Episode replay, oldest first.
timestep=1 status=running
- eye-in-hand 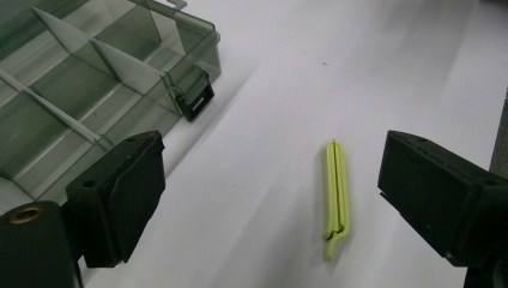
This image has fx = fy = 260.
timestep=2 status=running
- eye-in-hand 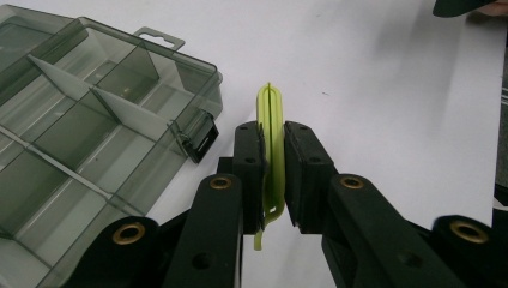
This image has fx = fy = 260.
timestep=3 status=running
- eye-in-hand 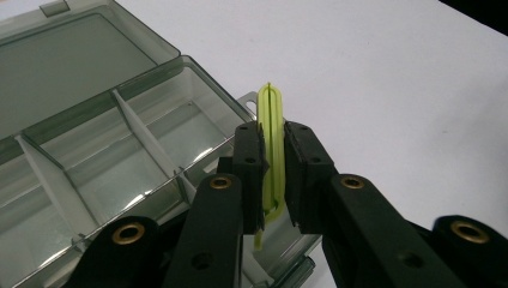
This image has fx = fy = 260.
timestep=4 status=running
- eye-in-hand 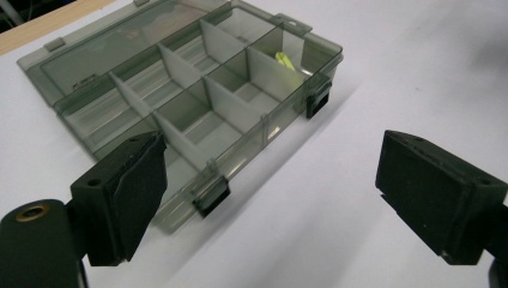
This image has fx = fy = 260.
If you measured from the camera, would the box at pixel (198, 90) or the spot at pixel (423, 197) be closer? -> The spot at pixel (423, 197)
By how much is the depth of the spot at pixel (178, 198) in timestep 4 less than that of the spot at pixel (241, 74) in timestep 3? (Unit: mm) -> 66 mm
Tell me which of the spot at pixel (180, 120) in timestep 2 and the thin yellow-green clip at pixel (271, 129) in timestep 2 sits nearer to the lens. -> The thin yellow-green clip at pixel (271, 129) in timestep 2
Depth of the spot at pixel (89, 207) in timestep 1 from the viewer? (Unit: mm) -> 61 mm
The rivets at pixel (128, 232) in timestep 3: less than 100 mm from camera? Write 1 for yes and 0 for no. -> 1
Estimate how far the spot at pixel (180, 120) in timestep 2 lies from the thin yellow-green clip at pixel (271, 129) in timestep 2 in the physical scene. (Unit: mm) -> 70 mm
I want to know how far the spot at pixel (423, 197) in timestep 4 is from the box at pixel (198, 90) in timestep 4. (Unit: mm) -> 169 mm
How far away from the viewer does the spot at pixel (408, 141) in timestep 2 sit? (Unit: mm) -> 181 mm
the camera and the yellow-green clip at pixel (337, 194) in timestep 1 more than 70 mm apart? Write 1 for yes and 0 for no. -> 1
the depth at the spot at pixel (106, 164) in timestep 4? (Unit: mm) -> 74 mm
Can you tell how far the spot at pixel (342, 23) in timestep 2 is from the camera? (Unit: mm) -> 248 mm
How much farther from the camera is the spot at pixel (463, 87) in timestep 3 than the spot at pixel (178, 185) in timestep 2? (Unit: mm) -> 70 mm
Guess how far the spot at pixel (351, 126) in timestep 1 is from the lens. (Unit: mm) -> 174 mm
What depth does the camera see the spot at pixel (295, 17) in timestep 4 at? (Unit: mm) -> 313 mm
